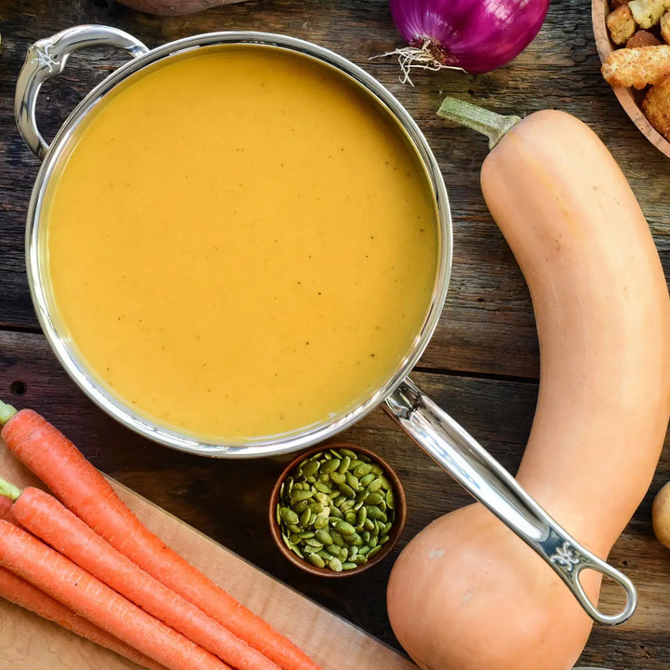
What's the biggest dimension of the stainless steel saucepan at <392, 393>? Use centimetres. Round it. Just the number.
43
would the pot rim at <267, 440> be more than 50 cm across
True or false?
False.
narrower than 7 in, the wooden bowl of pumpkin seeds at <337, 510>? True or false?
True.
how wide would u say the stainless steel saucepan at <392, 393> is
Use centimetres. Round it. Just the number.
20
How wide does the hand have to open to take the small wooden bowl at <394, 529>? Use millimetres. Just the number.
81
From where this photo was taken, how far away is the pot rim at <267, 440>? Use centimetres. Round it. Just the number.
66
